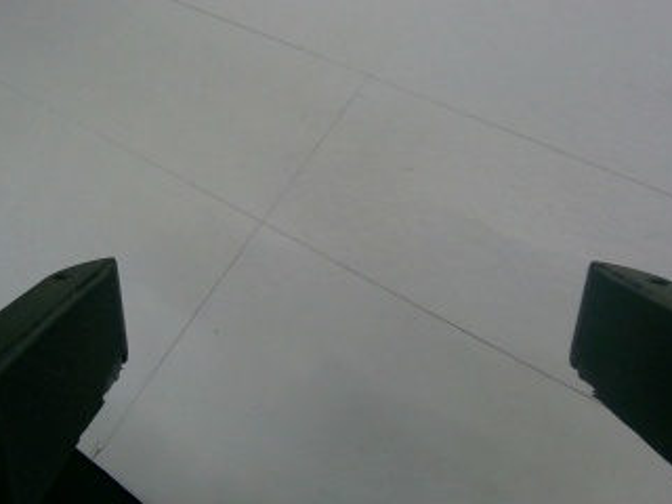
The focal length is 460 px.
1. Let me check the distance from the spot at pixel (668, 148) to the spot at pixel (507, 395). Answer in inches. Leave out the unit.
5.2
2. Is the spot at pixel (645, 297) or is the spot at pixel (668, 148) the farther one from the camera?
spot at pixel (668, 148)
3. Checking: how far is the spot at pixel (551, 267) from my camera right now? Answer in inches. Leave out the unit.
7.2
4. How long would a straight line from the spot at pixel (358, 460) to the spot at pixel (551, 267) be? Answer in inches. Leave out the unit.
4.1
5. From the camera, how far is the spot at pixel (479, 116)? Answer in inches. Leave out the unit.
8.4
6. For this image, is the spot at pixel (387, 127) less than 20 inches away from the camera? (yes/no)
Yes
